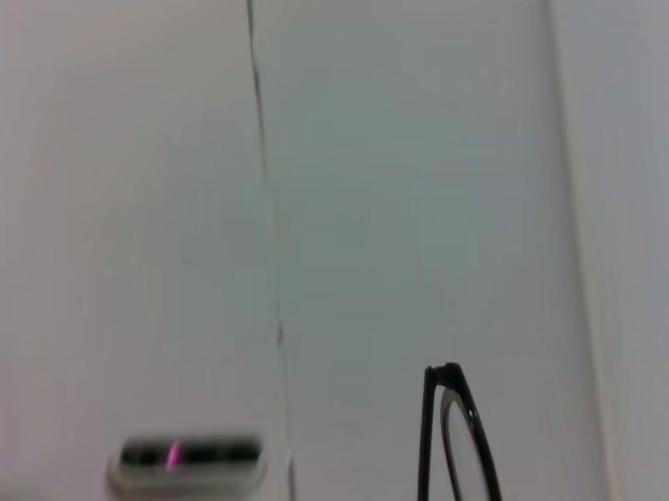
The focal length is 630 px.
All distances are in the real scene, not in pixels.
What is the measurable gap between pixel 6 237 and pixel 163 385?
0.201m

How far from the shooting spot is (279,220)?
0.600 metres

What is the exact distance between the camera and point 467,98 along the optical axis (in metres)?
0.605

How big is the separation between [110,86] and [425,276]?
34.8cm

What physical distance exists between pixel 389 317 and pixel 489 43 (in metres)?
0.279

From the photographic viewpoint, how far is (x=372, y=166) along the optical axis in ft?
1.973

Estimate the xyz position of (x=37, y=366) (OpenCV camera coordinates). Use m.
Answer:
(-0.280, 0.106, 0.588)

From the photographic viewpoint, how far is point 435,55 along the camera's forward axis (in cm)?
60.4

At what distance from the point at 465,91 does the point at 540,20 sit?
0.101 m

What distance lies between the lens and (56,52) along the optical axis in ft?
1.973

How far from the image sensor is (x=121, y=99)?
0.602 m

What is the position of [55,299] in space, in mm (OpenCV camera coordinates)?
(-265, 44, 592)

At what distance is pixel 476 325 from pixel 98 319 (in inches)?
13.91

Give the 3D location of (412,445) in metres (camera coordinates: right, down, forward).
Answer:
(0.066, 0.181, 0.594)

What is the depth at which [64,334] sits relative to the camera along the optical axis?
0.590 metres

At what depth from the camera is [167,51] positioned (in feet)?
1.980

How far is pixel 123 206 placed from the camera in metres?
0.598

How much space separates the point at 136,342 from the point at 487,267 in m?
0.337
